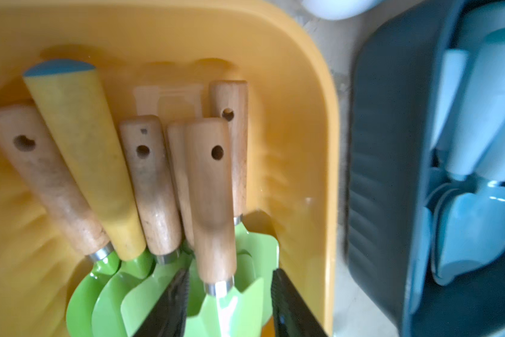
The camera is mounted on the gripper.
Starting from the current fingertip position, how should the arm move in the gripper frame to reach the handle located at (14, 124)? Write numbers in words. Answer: Left nine centimetres, then up six centimetres, then forward two centimetres
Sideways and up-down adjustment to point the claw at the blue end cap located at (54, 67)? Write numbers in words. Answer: Left seven centimetres, then up eight centimetres
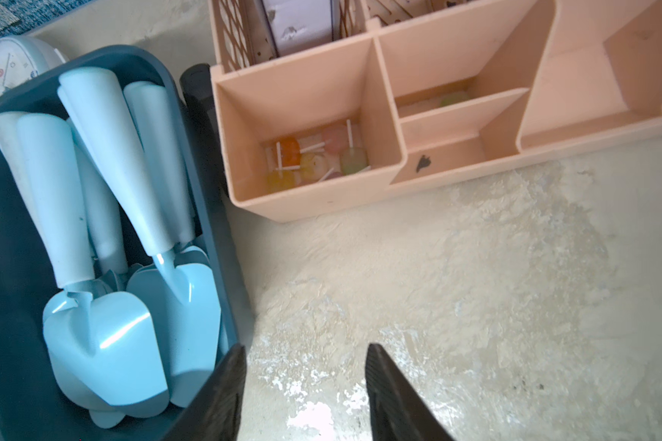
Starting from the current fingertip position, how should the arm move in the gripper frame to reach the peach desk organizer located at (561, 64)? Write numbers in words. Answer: Right seventeen centimetres, then up ten centimetres, then forward thirteen centimetres
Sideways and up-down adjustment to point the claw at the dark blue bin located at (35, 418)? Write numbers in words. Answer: Left eighteen centimetres, then down ten centimetres
